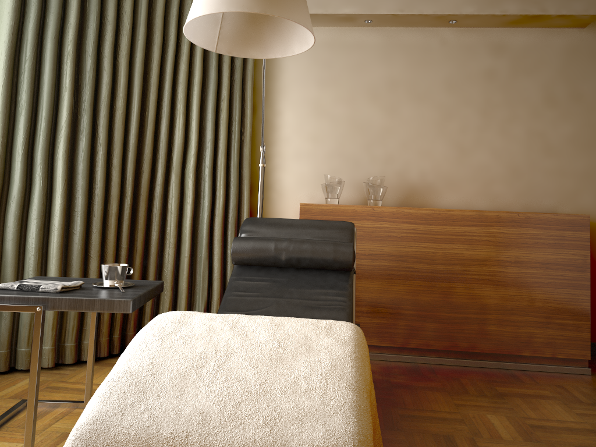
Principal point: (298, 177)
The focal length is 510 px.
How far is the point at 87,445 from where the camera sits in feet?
3.31

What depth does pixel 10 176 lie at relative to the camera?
2529 millimetres

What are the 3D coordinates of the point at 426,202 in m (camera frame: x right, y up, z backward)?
(0.87, -0.17, -3.47)

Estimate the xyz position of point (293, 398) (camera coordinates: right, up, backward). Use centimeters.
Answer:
(-1, -48, -110)

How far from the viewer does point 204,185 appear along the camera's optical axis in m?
3.20

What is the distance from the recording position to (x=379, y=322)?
300 centimetres

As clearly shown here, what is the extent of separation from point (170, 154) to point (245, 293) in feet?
3.98

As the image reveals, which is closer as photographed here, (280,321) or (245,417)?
(245,417)

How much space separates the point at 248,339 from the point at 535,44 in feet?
10.1

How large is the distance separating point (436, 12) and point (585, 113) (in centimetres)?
120

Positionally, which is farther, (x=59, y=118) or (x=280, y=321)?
(x=59, y=118)

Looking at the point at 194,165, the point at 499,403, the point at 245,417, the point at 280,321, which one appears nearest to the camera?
the point at 245,417

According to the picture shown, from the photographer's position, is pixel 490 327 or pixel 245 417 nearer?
pixel 245 417

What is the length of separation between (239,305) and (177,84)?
154cm

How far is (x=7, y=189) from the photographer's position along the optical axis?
2542 millimetres

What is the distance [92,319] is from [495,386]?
1.97 meters

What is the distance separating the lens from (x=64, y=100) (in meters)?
2.65

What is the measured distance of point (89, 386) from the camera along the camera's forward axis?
208 centimetres

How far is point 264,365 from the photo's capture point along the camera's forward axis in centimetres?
121

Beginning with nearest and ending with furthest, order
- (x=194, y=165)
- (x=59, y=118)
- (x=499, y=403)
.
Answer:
(x=499, y=403) < (x=59, y=118) < (x=194, y=165)

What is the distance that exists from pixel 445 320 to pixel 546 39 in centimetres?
202

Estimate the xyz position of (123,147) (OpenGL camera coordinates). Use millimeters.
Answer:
(-997, 170, -2940)

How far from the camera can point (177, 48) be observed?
316 centimetres
